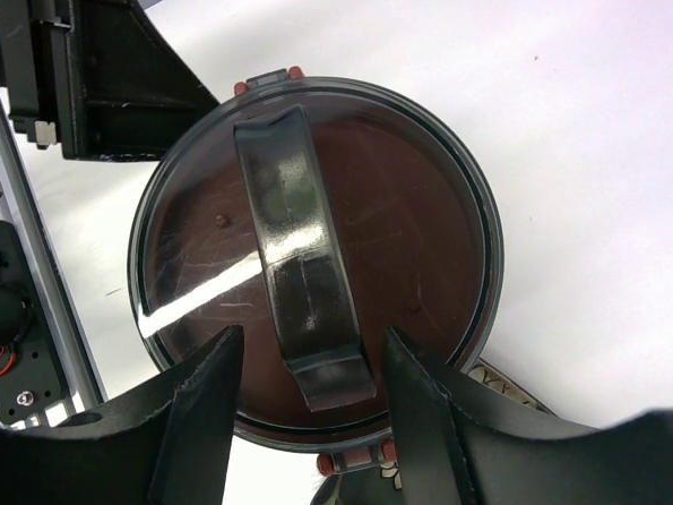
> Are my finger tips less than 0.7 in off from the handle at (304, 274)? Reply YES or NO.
NO
